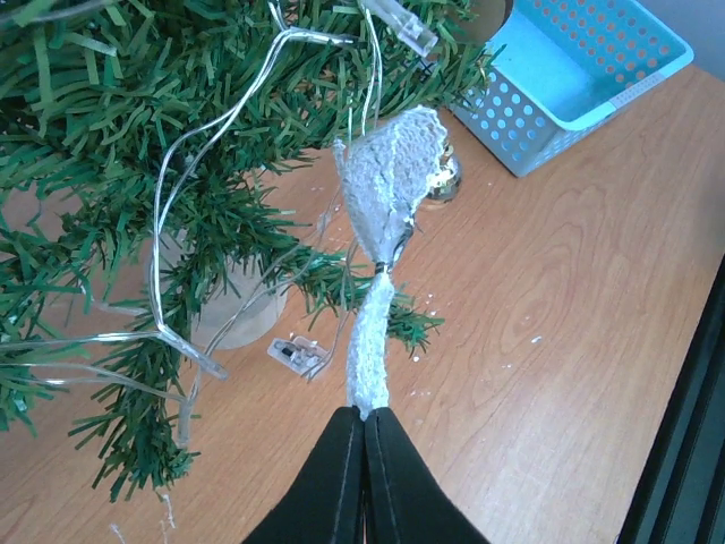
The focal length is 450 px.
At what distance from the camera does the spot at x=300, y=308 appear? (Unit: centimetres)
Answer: 34.8cm, roughly.
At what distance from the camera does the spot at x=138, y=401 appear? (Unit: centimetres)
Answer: 15.9cm, roughly.
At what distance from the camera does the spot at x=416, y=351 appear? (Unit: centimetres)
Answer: 34.7cm, roughly.
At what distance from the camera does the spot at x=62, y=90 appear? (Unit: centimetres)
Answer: 10.8cm, roughly.
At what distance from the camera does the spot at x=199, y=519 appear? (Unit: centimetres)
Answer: 27.9cm, roughly.
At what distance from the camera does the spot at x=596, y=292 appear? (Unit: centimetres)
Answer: 39.5cm, roughly.
